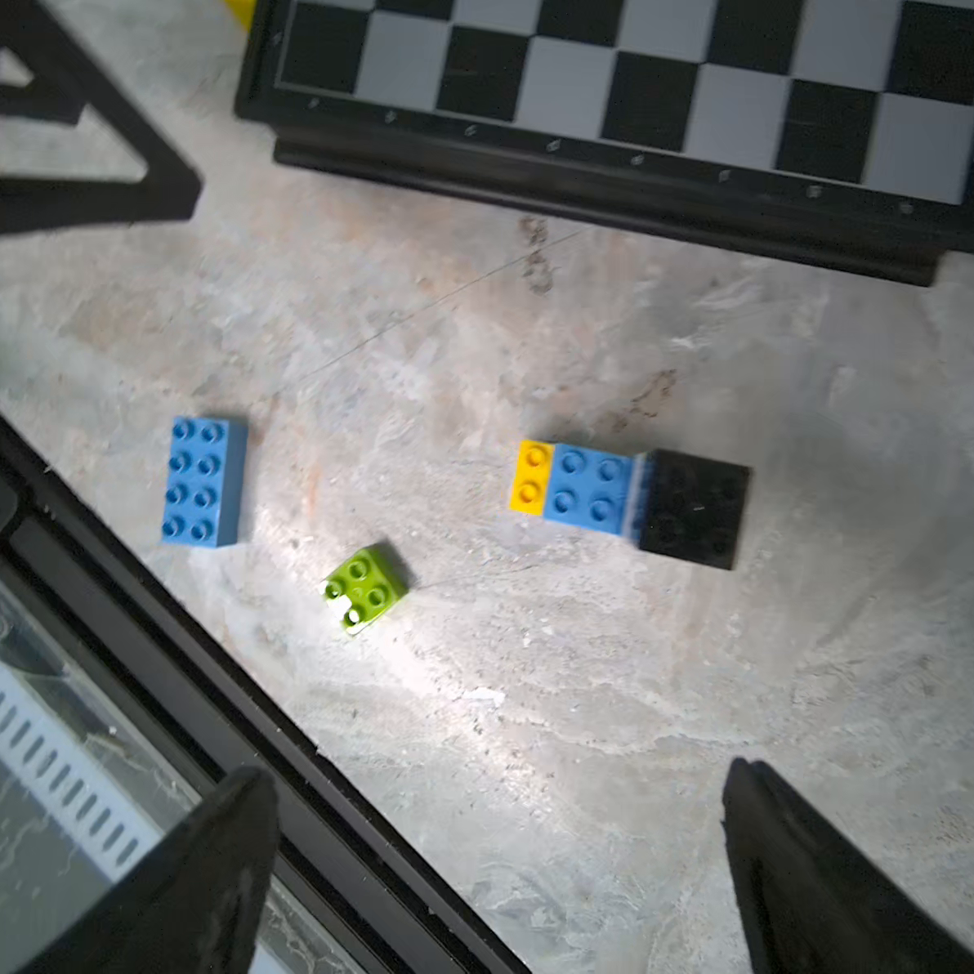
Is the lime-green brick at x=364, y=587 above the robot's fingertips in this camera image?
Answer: Yes.
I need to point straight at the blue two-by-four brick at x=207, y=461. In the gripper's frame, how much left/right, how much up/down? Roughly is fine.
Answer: Left: 153 mm / down: 35 mm.
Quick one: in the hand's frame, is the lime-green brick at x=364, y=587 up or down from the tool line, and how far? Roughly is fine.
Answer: Down: 90 mm.
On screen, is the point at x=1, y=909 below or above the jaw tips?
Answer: Below.
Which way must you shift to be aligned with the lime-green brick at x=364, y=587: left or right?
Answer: Left.
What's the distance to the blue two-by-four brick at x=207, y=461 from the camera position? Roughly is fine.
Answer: Roughly 291 mm.
